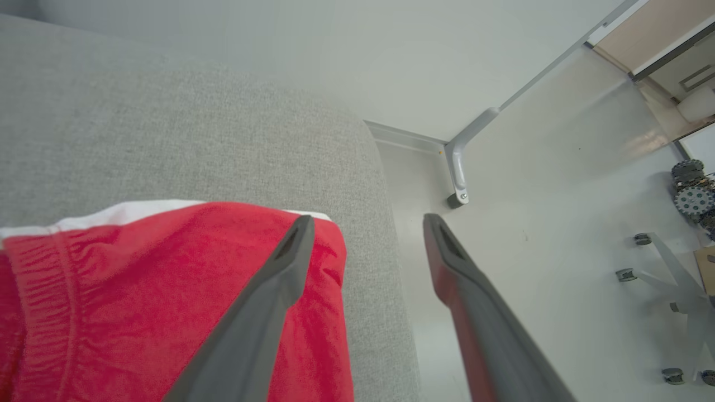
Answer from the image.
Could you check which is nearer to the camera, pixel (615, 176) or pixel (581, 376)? pixel (581, 376)
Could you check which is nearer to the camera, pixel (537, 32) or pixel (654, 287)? pixel (537, 32)
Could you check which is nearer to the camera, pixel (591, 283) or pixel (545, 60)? pixel (545, 60)
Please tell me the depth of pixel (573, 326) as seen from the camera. around 32.2 inches
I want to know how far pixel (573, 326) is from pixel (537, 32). around 33.4 inches
